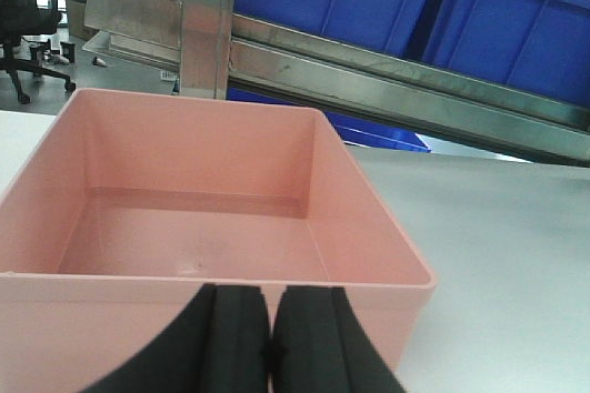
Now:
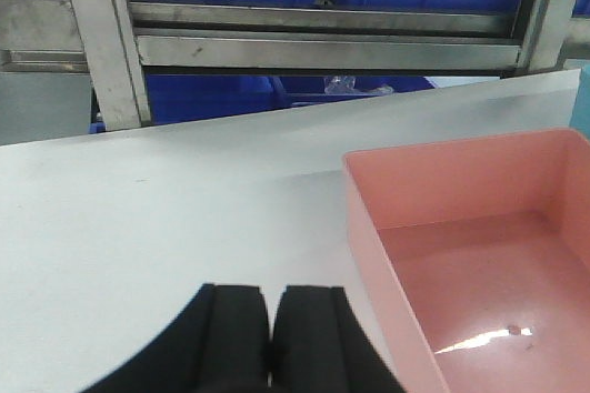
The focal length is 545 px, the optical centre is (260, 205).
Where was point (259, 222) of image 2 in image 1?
hidden
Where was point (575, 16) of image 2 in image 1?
out of view
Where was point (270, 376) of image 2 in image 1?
on the gripper
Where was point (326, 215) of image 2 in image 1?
[393, 220]
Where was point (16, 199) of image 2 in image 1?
hidden
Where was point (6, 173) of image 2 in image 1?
hidden
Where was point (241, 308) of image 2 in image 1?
on the gripper
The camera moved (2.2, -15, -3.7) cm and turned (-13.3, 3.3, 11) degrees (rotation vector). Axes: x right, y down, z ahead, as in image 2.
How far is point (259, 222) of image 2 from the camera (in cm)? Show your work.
Same point in image 1: hidden, so can't triangulate
Depth ~ 58.7 cm
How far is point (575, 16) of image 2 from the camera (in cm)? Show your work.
Same point in image 1: out of view, so can't triangulate
Depth ~ 79.3 cm
